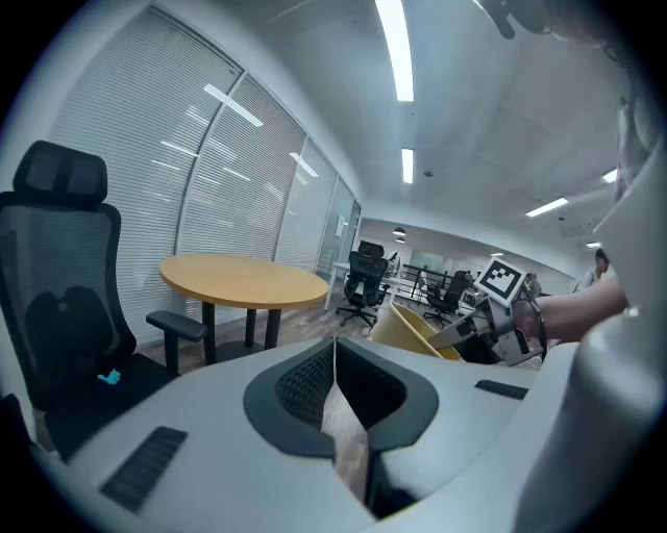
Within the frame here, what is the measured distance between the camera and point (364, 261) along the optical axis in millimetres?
2110

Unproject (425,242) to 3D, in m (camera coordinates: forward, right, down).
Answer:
(4.495, 2.811, -0.747)

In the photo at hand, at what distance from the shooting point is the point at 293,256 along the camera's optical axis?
236.0 cm

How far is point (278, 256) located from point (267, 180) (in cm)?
97.2

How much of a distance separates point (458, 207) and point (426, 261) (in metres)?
1.854

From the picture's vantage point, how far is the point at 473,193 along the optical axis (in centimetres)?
283.8

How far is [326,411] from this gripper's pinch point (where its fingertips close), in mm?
1149

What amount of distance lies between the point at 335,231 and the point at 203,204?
9.108 ft

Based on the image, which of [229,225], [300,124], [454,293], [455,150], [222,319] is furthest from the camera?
[454,293]

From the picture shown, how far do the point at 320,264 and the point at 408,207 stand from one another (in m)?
3.279

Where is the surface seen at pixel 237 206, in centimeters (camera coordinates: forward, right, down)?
(131.8, -94.7, -57.2)

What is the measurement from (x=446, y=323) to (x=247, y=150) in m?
4.321

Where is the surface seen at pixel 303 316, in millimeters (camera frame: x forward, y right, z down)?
(2164, -455, 734)

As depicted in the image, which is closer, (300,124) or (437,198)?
(300,124)

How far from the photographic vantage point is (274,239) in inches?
75.40

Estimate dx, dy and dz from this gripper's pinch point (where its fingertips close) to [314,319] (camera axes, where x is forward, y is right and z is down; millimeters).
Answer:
(2070, -315, 713)

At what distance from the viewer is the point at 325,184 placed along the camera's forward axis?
8.759 ft

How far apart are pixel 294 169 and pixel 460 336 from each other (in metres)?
2.293

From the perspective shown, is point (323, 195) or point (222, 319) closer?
point (222, 319)

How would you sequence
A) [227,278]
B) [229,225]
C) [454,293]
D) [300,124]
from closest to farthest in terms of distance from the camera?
[227,278]
[229,225]
[300,124]
[454,293]

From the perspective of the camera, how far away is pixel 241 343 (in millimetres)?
1249

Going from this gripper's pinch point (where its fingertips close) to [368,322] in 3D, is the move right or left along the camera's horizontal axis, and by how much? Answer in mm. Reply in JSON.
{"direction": "right", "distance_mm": 481}

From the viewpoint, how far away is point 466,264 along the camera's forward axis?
13.126 ft

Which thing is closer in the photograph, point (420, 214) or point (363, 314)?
point (363, 314)

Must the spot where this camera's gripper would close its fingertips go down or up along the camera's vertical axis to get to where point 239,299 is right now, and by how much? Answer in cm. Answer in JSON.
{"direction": "down", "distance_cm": 6.4}

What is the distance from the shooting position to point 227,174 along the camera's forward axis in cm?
112.1

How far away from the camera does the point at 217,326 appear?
1.373 meters
